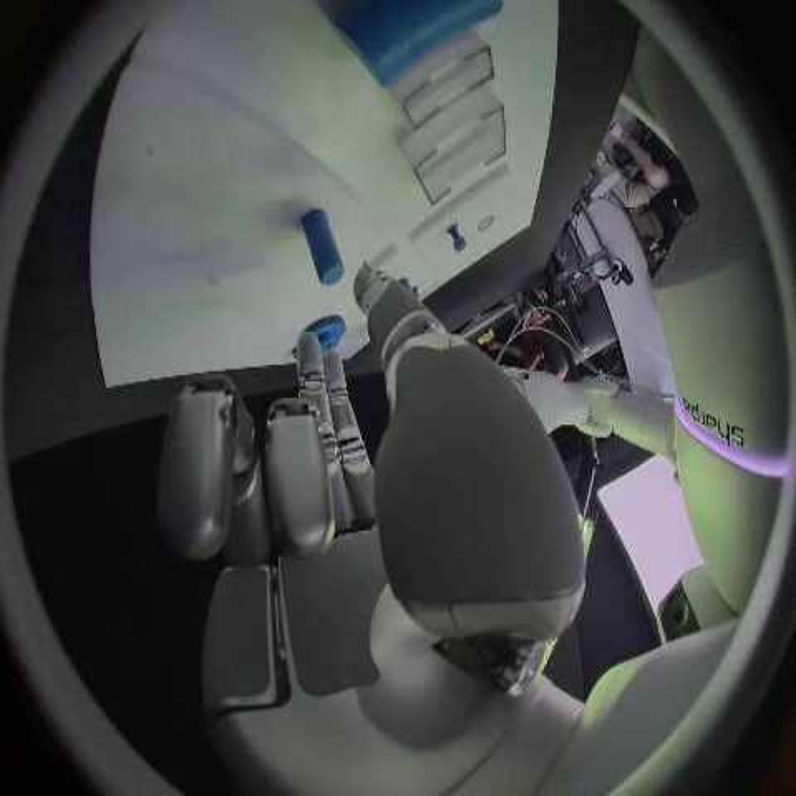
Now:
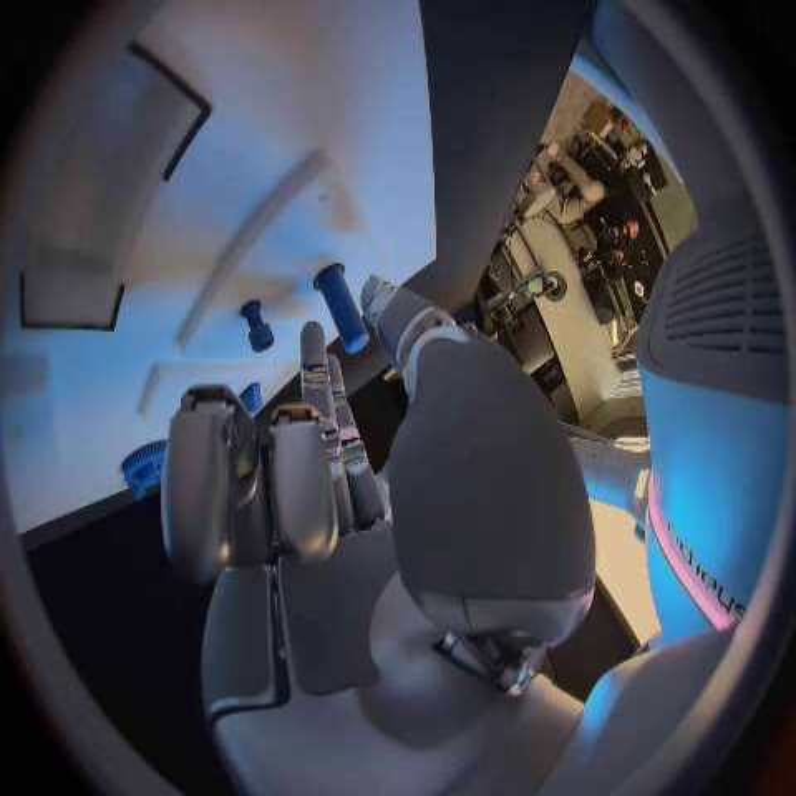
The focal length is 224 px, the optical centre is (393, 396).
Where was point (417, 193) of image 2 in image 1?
[530, 188]
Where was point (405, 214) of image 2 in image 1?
[523, 199]
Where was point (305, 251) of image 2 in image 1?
[484, 209]
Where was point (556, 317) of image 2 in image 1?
[620, 302]
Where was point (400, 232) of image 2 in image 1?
[518, 208]
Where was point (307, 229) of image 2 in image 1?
[489, 199]
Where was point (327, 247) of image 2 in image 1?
[490, 210]
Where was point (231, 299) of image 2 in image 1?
[449, 223]
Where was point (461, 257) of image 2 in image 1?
[543, 229]
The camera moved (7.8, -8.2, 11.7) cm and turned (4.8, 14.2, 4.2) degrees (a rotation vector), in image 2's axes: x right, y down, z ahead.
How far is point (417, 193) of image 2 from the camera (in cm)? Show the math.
Same point in image 1: (530, 188)
Lens distortion: too large to triangulate
Depth by eye ≈ 11.9 cm
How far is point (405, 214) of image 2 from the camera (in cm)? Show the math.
Same point in image 1: (523, 199)
Lens distortion: too large to triangulate
Depth by eye ≈ 13.2 cm
